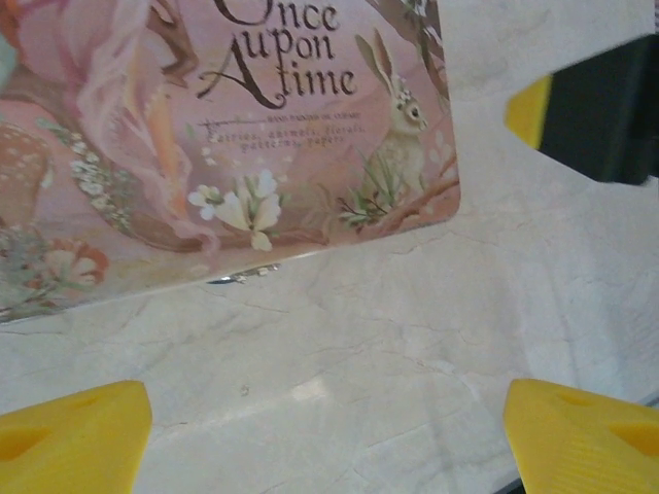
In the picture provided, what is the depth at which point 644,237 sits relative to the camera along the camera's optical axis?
51.8 cm

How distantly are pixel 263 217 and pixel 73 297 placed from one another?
7.2 cm

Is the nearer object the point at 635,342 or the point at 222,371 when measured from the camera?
the point at 222,371

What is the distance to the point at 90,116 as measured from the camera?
0.13 metres

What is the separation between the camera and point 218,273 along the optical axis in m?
0.15

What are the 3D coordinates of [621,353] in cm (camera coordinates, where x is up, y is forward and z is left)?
(-13.0, 49.2, -36.7)

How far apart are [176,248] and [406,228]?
0.11 metres

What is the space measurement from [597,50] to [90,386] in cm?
58.0

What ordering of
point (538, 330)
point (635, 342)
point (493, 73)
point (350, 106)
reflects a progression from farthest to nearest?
point (635, 342)
point (538, 330)
point (493, 73)
point (350, 106)

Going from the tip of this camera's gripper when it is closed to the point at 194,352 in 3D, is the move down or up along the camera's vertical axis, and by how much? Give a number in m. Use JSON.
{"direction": "down", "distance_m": 0.025}

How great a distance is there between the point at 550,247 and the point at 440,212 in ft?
0.86

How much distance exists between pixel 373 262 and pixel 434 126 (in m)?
0.12

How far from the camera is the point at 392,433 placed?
31.1cm

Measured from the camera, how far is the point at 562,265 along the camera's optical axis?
1.395ft

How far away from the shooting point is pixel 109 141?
136 mm

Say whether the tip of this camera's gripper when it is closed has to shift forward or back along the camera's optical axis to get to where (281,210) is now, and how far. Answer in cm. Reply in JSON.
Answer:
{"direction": "forward", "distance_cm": 7.6}

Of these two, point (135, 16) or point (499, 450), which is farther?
point (499, 450)

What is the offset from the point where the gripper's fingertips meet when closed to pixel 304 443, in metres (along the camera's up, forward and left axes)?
(-0.097, 0.179, 0.014)

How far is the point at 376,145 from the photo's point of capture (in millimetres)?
193

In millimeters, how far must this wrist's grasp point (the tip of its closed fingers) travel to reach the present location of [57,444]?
52

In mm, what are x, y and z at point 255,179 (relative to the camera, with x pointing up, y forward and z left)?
(28, 163, 27)

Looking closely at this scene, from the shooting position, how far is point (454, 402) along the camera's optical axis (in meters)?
0.34

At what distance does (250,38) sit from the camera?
161 millimetres

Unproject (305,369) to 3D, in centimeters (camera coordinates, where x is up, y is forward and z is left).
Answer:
(-8.2, 27.2, 1.2)

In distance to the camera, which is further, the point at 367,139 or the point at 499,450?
the point at 499,450

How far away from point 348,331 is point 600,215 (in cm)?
36.3

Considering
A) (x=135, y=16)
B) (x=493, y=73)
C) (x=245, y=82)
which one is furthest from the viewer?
(x=493, y=73)
